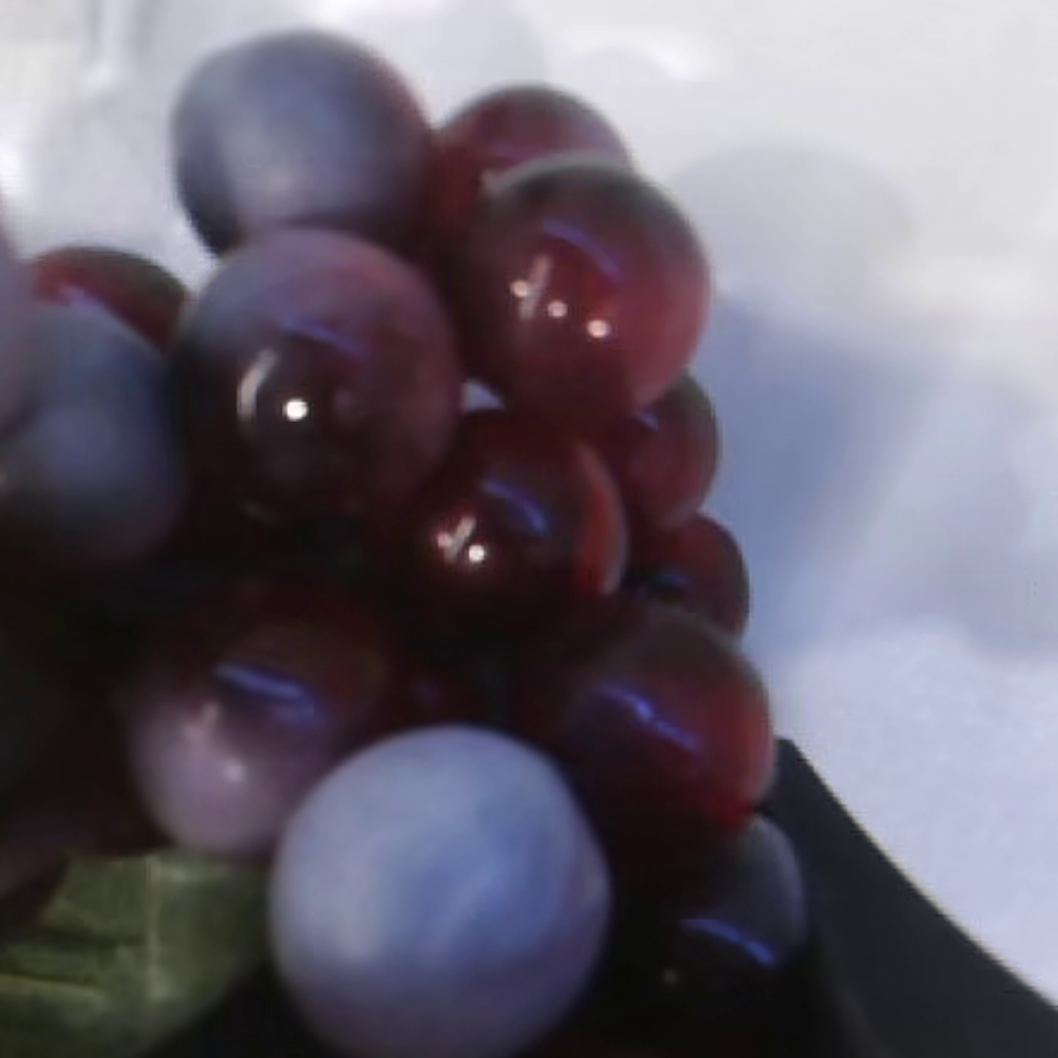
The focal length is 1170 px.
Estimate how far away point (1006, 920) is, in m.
0.12
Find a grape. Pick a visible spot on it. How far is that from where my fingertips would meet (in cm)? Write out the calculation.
Where the fingertips would meet: pixel (613, 774), depth ≈ 12.1 cm
Grape: pixel (441, 884), depth ≈ 6.5 cm
Ahead = object depth - fingertip depth = 6.5 - 12.1 = -5.6 cm
Right of the fingertips ≈ -0.9 cm
Down from the fingertips ≈ -0.6 cm
Total distance = √(ahead² + right² + down²) = √((-5.6)² + (-0.9)² + (-0.6)²) = 5.7 cm
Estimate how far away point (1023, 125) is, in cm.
11.5
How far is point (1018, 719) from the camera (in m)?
0.12
